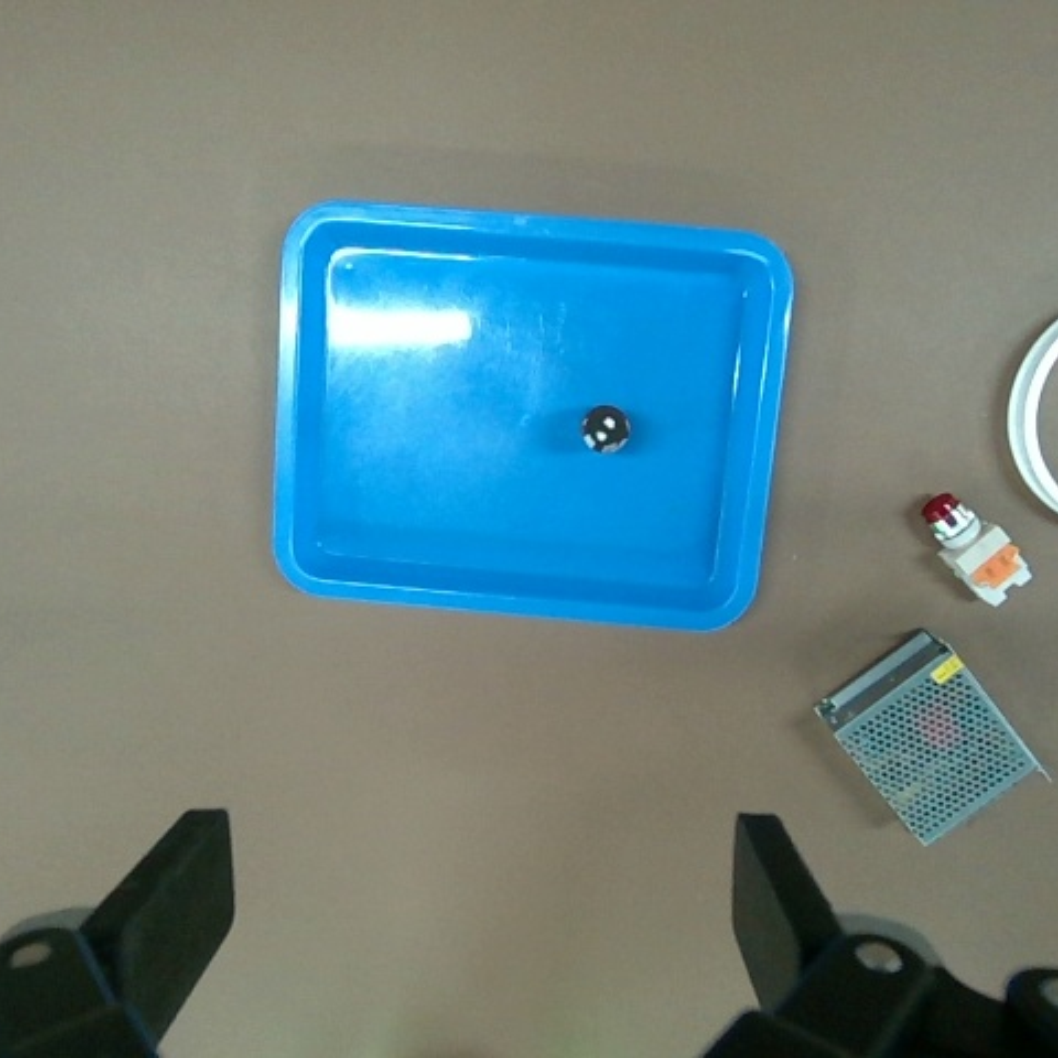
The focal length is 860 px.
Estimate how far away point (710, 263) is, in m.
0.566
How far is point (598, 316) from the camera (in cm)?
58.6
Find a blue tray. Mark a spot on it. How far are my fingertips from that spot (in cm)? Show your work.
Where the fingertips would meet: pixel (482, 861), depth ≈ 16.4 cm
Blue tray: pixel (452, 340), depth ≈ 59.2 cm
Ahead = object depth - fingertip depth = 59.2 - 16.4 = 42.8 cm
Right of the fingertips ≈ -4.7 cm
Down from the fingertips ≈ -19.9 cm
Total distance = √(ahead² + right² + down²) = √(42.8² + (-4.7)² + (-19.9)²) = 47.4 cm
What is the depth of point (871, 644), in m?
0.618
